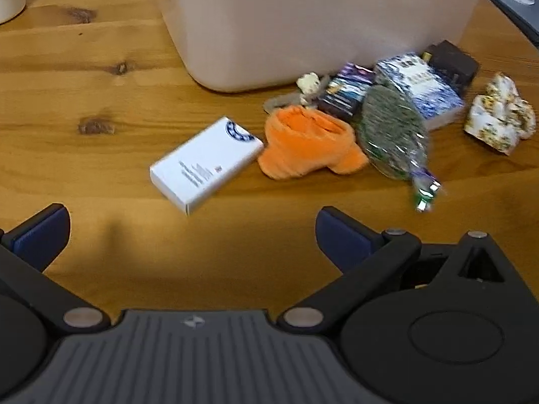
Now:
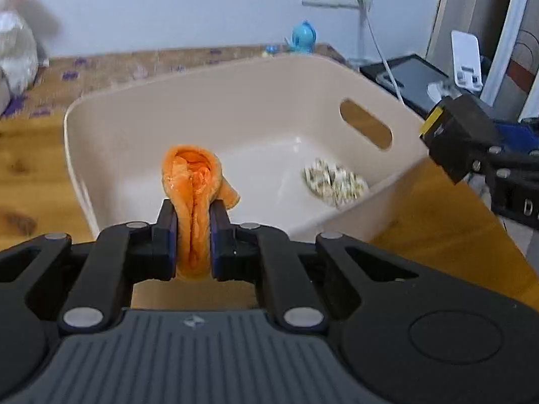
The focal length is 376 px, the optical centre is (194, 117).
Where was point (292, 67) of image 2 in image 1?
out of view
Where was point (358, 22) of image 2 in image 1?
out of view
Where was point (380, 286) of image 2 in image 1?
on the gripper
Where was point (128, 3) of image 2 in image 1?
out of view
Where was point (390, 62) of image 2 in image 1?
out of view
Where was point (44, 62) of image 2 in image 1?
out of view
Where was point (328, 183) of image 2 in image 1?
out of view
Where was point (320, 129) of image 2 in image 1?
out of view
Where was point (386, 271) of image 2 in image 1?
on the gripper
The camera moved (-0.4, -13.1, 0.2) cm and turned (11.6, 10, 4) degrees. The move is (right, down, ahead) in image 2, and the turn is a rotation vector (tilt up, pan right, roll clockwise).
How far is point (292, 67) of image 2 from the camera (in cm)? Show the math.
Match in image 1: out of view, so can't triangulate
Depth ≈ 41.5 cm
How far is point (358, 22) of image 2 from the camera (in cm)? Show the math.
Match in image 1: out of view, so can't triangulate
Depth ≈ 74.5 cm
